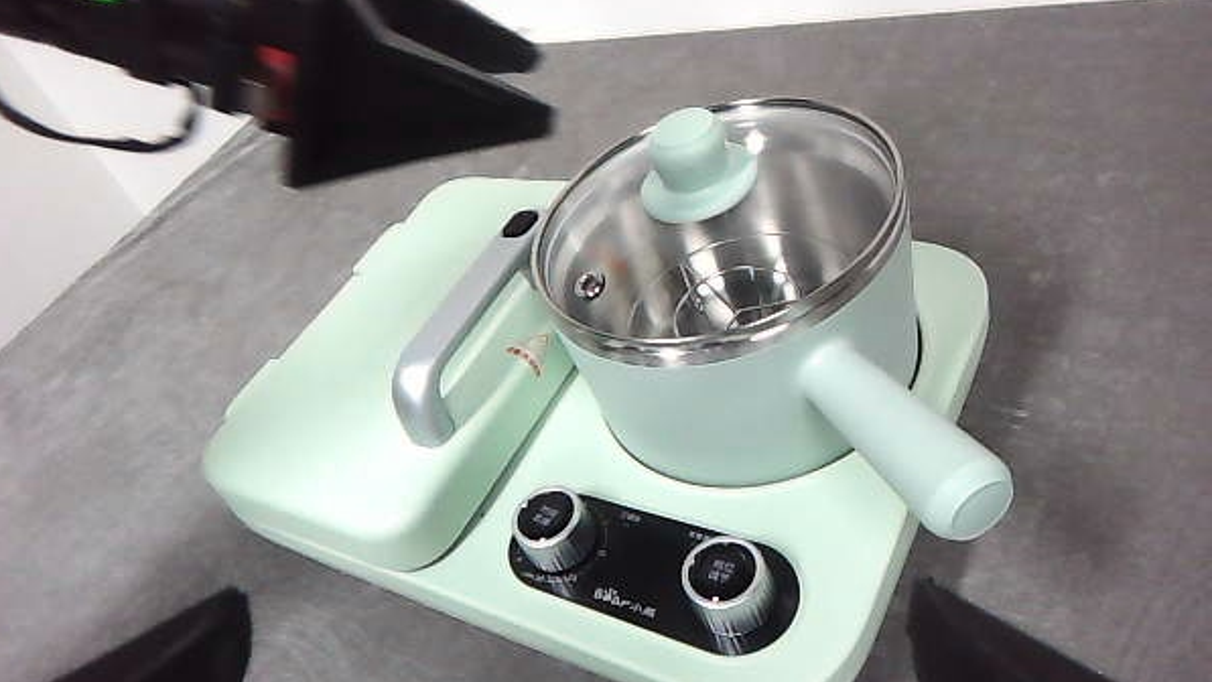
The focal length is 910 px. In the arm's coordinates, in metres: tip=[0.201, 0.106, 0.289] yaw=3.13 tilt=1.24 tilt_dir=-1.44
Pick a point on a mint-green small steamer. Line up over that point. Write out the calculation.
Mint-green small steamer: pixel (725, 408)
Spot straight below the gripper: below the image
Error right in the image ≈ 0.002 m
Error up in the image ≈ 0.193 m
Image right, in the arm's axes = (cos(yaw), sin(yaw)) = (cos(3.13), sin(3.13)) = (-1.000, 0.012)
Image up, in the arm's axes = (-sin(yaw), cos(yaw)) = (-0.012, -1.000)
Move = error right * image right + error up * image up = 0.002 * (-1.000, 0.012) + 0.193 * (-0.012, -1.000) = (-0.004, -0.193) m
Goal = tip + move = (0.201, 0.106) + (-0.004, -0.193) = (0.197, -0.087) m
Distance to move = sqrt((-0.004)^2 + (-0.193)^2) = 0.193 m
Lined up to begin with (within 0.02 m)? 0.193 >= 0.02, so no
